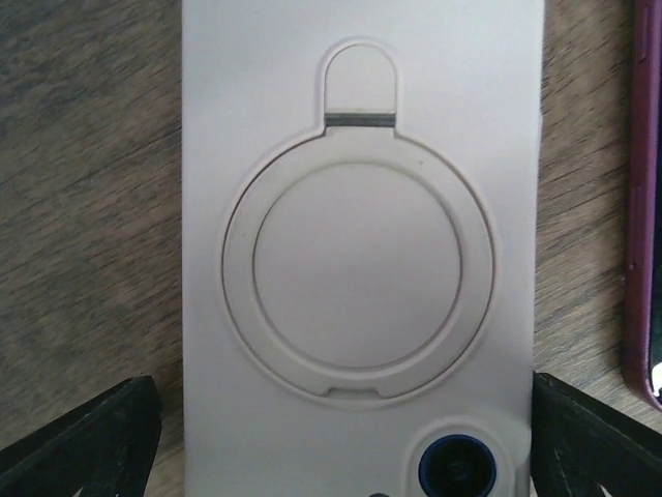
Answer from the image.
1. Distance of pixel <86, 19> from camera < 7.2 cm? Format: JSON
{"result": false}
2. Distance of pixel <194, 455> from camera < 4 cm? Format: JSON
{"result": false}
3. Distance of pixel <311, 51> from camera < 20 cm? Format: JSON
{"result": true}
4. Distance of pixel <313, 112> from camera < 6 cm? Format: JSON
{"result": false}
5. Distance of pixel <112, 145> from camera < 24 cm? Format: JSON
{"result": true}
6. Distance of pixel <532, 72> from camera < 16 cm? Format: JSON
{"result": true}
